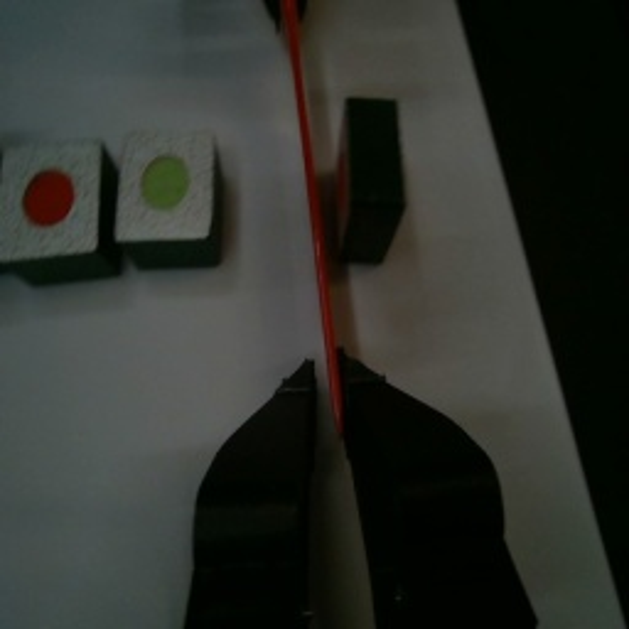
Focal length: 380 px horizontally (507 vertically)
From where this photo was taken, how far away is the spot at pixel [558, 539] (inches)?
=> 5.0
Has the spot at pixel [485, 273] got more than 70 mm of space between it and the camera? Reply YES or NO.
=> YES
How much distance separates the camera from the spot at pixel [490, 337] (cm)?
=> 14.5
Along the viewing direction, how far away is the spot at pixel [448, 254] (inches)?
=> 6.0
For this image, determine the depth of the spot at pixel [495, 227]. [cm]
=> 15.8
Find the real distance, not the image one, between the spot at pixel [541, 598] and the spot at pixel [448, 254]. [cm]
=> 9.5
